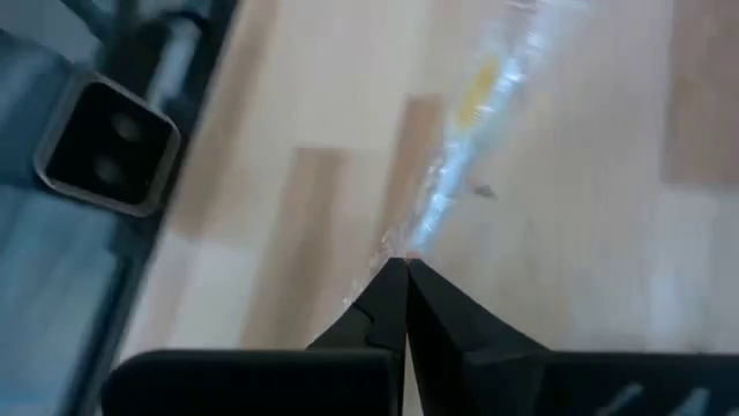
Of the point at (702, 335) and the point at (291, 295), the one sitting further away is the point at (291, 295).
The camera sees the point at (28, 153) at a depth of 4.7 inches.
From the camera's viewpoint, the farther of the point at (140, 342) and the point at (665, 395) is the point at (140, 342).
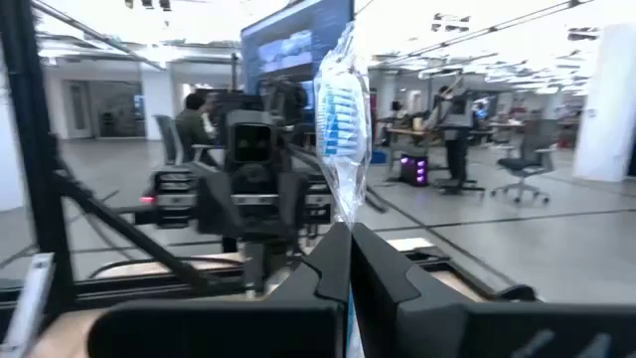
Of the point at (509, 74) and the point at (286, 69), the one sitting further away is the point at (509, 74).
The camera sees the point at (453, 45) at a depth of 204.9 inches.
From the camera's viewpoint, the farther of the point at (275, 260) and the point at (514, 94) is the point at (514, 94).
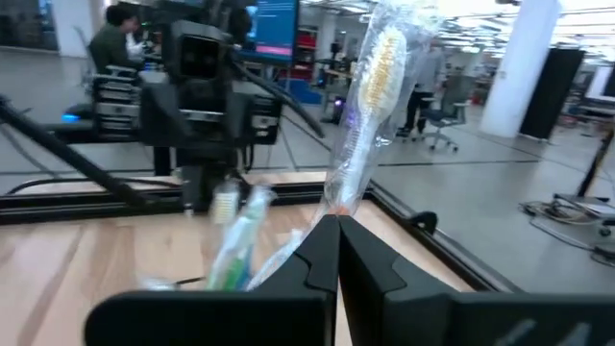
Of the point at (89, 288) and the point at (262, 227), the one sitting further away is the point at (262, 227).
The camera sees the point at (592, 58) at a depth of 191.0 inches.
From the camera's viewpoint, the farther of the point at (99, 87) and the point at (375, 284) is the point at (99, 87).
